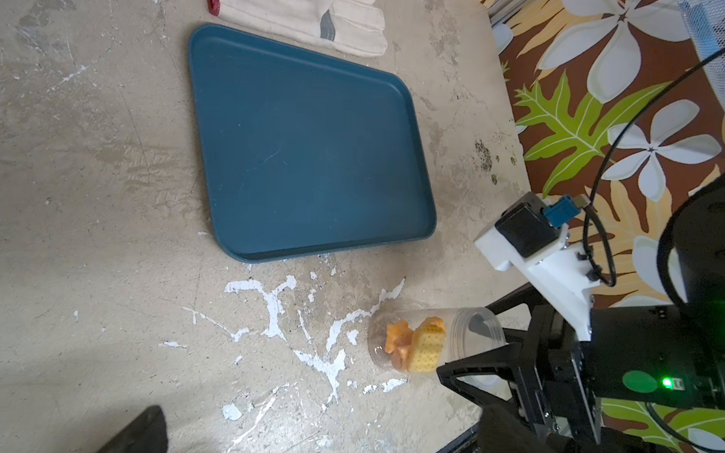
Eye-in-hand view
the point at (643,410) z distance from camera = 64 centimeters
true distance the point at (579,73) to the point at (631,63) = 8 centimeters
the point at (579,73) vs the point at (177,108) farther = the point at (579,73)
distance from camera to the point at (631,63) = 65 centimeters
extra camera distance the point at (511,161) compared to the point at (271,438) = 41 centimeters
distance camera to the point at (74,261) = 20 centimeters
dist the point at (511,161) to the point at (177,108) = 61 centimeters
